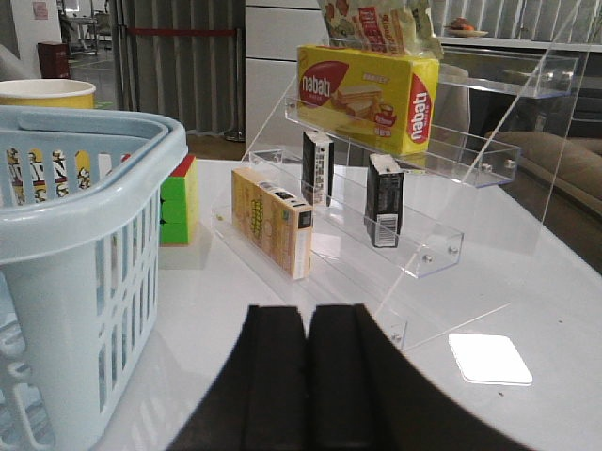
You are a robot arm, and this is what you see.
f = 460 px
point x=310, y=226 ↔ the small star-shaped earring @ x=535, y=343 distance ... Small star-shaped earring not visible
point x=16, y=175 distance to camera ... 395 mm
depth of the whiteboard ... Not in view
